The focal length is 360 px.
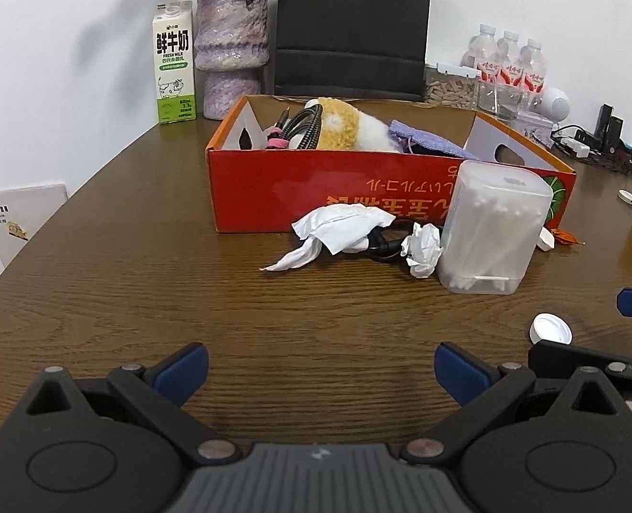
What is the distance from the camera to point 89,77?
0.61 m

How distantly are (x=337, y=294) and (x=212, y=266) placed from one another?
92 millimetres

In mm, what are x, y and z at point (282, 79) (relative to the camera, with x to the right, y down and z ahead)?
(-57, -299, 550)

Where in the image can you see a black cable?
(384, 243)

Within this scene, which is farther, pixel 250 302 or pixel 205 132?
pixel 205 132

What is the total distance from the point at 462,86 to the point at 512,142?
0.25 meters

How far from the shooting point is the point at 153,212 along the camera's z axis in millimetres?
315

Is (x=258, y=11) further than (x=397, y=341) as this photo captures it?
Yes

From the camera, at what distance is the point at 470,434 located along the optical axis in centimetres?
6.2

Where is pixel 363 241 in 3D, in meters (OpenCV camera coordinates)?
(0.033, -0.010, 0.243)

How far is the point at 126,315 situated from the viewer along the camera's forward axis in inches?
8.08

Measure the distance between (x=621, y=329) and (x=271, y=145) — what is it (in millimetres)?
360

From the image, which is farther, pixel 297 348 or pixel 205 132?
pixel 205 132

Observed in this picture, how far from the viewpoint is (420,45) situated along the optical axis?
50.8 cm

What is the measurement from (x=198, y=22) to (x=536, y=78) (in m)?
0.68

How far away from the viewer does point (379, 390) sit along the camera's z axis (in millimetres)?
171

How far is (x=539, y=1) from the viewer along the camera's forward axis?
1.690 feet

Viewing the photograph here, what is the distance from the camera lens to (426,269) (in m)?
0.23
